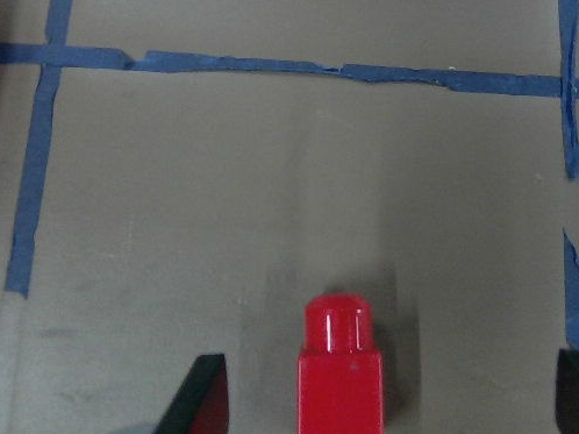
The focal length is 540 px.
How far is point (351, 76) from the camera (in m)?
0.253
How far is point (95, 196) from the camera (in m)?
0.239
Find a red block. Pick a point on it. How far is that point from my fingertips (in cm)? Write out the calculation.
Where the fingertips would meet: pixel (388, 363), depth: about 16.0 cm
Red block: pixel (340, 363), depth: about 20.1 cm
Forward = object depth - fingertip depth = 20.1 - 16.0 = 4.1 cm
Right of the fingertips: about -1.5 cm
Down from the fingertips: about 1.5 cm
Distance = sqrt(forward^2 + right^2 + down^2) = sqrt(4.1^2 + (-1.5)^2 + 1.5^2) = 4.6 cm
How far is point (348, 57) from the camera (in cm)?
25.4
